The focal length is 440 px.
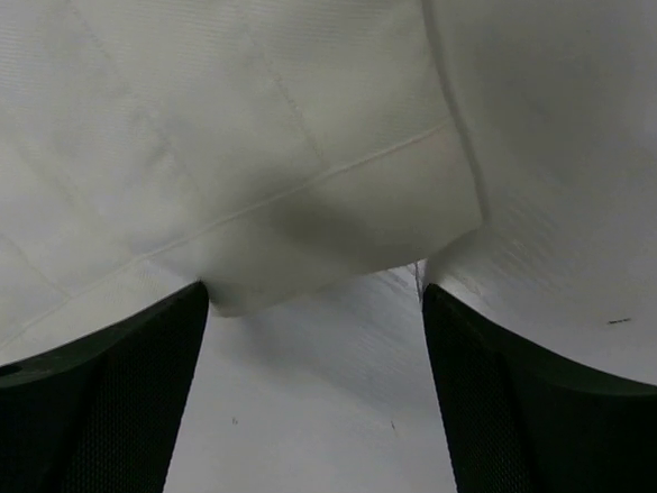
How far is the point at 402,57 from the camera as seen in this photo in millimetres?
112

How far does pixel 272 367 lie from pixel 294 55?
120 mm

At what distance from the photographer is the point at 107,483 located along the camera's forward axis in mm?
85

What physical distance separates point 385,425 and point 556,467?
0.135 meters

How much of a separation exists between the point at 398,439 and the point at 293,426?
47mm

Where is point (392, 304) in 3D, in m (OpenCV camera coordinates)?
(0.022, 0.020, 0.155)

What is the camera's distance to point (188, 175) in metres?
0.134

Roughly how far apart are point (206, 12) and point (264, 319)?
103mm

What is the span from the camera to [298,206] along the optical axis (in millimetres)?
136

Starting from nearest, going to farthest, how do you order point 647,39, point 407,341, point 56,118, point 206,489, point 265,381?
point 647,39 → point 56,118 → point 407,341 → point 265,381 → point 206,489

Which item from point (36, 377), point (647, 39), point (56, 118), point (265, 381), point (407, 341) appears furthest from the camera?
point (265, 381)

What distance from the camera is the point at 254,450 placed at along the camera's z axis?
0.213 metres

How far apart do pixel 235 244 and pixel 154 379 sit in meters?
0.052

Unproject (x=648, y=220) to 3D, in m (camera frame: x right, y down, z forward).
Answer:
(0.094, -0.008, 0.127)

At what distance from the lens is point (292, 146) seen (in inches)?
4.97

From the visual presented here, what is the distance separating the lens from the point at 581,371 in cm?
7.8

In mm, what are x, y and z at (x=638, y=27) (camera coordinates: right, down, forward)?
(74, -52, 102)

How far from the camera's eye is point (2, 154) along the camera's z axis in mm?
138

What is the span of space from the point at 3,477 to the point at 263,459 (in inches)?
6.71

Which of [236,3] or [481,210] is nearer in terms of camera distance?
[236,3]

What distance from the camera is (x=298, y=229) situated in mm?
141

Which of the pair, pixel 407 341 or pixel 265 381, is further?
pixel 265 381
